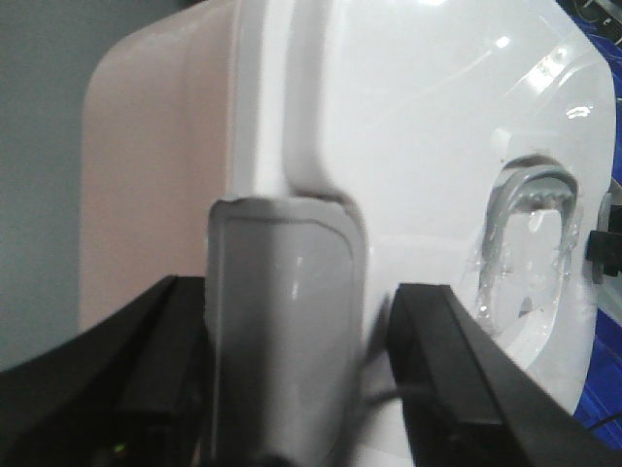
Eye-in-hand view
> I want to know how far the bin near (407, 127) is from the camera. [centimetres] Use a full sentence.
The bin near (407, 127) sits 11.9 centimetres from the camera.
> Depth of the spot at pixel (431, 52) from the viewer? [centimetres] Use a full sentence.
Along the camera's viewing axis, the spot at pixel (431, 52) is 12.1 centimetres out.
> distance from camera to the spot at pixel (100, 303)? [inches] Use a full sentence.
The spot at pixel (100, 303) is at a depth of 7.9 inches.
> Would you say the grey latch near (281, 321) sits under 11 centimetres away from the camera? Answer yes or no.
yes
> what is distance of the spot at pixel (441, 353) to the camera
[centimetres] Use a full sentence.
The z-distance from the camera to the spot at pixel (441, 353) is 8.3 centimetres.
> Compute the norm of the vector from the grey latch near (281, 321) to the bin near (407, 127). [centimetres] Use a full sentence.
The segment joining the grey latch near (281, 321) and the bin near (407, 127) has a length of 5.9 centimetres.
